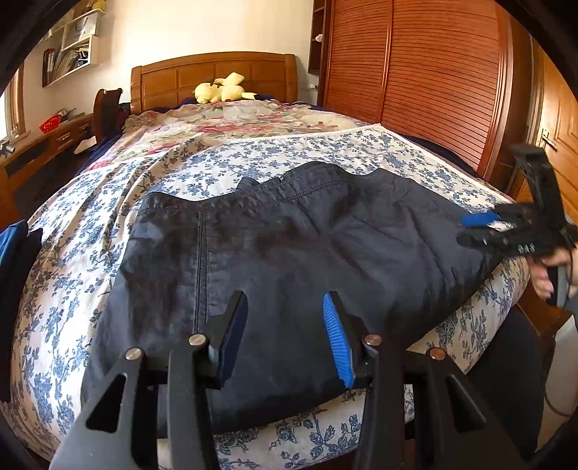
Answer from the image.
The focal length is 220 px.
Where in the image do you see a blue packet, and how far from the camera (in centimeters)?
not found

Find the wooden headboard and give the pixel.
(216, 72)

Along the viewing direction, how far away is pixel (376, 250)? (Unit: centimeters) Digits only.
22.0

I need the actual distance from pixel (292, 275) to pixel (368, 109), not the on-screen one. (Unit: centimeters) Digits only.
134.7

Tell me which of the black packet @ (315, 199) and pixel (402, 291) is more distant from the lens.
not in the image

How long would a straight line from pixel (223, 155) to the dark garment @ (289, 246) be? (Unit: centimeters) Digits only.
47.5

